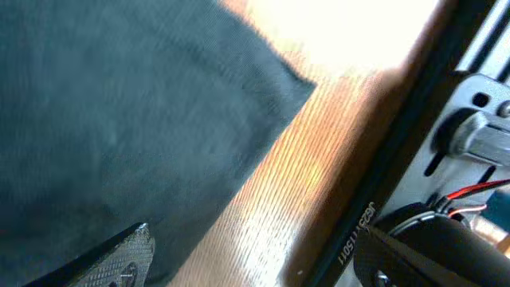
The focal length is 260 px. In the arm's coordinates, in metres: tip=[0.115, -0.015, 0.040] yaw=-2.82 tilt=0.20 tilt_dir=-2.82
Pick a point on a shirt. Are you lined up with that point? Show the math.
Shirt: at (119, 104)
Going straight down, the gripper lands at: (233, 166)
Error right in the picture ≈ -0.051 m
Error up in the picture ≈ 0.038 m
Picture right, in the arm's axes = (cos(yaw), sin(yaw)) = (cos(-2.82), sin(-2.82)) = (-0.949, -0.316)
Picture up, in the arm's axes = (-sin(yaw), cos(yaw)) = (0.316, -0.949)
Move = error right · picture right + error up · picture up = -0.051 · (-0.949, -0.316) + 0.038 · (0.316, -0.949) = (0.060, -0.020) m
Target = tip + move = (0.115, -0.015) + (0.060, -0.020) = (0.175, -0.035) m
Length of the move = √(0.060² + (-0.020)²) = 0.063 m
Lined up (within 0.02 m)? 0.063 ≥ 0.02, so no
